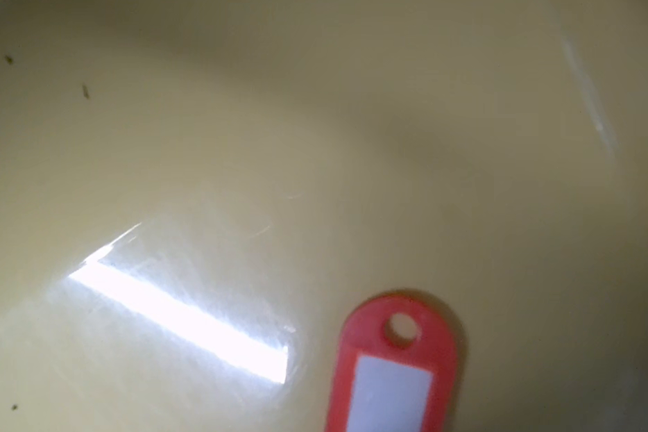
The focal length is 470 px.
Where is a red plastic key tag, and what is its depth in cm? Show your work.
Location: (393, 380)
Edges: (330, 403), (443, 424)
Size in the image = √((443 − 330)² + (424 − 403)²) = 115 px
Actual size ≈ 2.3 cm
Distance = focal length × actual size / size in the image = 470 × 2.3 / 115 = 9.4 cm
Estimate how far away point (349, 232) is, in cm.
9.0
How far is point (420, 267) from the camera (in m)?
0.09
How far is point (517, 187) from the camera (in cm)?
8.2
